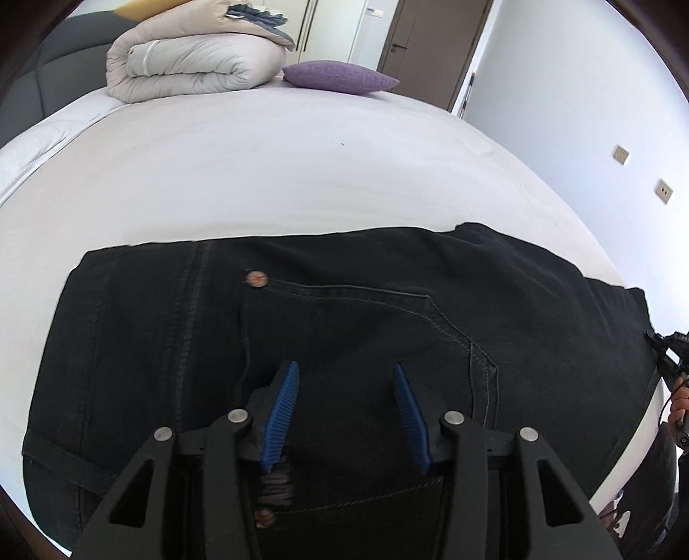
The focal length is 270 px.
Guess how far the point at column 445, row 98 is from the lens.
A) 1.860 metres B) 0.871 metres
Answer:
A)
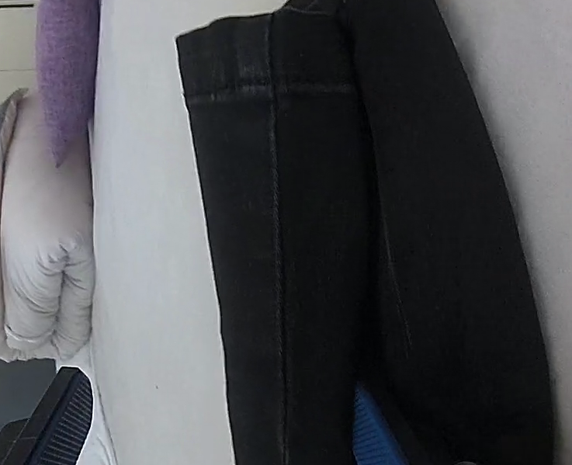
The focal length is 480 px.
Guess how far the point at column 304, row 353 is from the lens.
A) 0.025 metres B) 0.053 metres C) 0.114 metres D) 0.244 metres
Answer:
C)
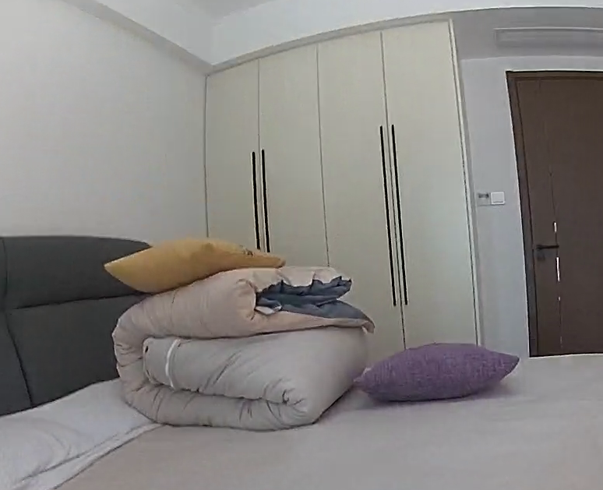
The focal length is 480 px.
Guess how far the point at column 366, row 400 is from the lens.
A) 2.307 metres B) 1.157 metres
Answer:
B)
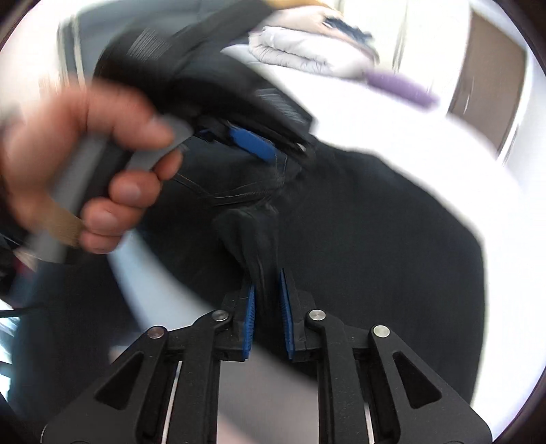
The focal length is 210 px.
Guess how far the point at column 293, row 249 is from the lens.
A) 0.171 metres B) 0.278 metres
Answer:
A)
